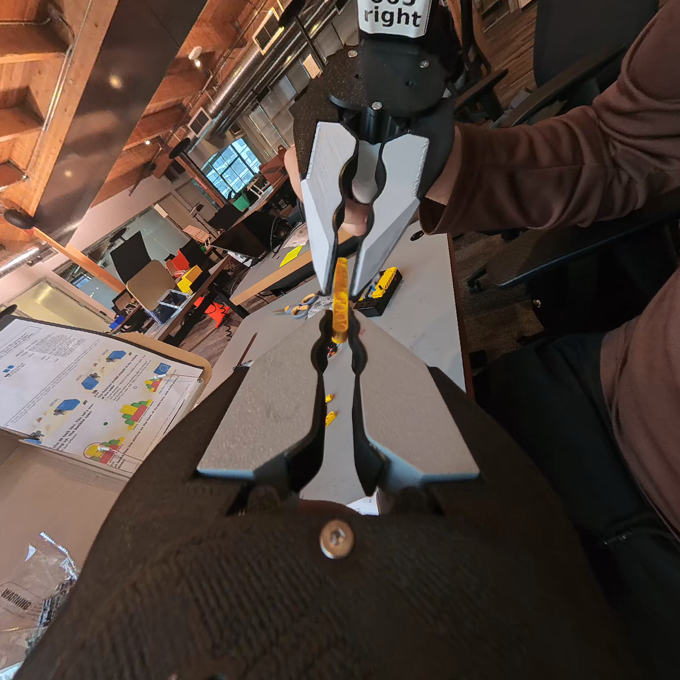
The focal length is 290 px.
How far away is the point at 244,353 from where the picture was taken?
2.681 feet

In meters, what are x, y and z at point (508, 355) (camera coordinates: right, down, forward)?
(0.249, 0.023, 0.422)

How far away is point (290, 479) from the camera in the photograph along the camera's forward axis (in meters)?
0.070

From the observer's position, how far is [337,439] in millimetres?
386

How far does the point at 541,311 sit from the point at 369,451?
1.048 m

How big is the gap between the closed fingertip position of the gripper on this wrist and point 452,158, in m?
0.204

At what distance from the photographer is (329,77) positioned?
0.169 metres

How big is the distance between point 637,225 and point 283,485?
449 millimetres

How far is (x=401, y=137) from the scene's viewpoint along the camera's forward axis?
0.530ft

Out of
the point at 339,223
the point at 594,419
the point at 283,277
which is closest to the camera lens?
the point at 339,223

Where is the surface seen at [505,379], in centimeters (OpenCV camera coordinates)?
(22.7, 5.4, 39.1)

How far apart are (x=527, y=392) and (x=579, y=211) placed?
0.210 metres

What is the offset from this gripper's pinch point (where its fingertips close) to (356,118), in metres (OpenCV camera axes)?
(0.010, -0.116, 0.016)

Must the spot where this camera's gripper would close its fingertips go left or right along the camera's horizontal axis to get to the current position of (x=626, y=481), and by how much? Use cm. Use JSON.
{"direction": "right", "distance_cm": 26.7}

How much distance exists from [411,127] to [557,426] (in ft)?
1.115

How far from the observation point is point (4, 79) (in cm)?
337.2

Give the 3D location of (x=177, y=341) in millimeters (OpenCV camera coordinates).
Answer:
(-1124, 11, 1979)

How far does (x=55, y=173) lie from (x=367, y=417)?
22.694 ft

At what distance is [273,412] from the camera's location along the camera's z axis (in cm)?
7.9

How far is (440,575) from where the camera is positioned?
4.5 centimetres

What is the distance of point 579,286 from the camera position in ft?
2.327

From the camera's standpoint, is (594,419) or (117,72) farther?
(117,72)

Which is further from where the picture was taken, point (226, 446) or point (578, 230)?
point (578, 230)

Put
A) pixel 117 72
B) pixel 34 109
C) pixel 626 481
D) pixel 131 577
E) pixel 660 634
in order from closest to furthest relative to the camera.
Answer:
pixel 131 577 → pixel 660 634 → pixel 626 481 → pixel 117 72 → pixel 34 109

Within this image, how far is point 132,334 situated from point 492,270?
2.537ft

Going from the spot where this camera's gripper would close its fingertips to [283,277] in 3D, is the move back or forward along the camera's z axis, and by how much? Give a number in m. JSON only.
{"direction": "forward", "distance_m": 0.746}

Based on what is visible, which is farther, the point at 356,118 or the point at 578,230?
the point at 578,230
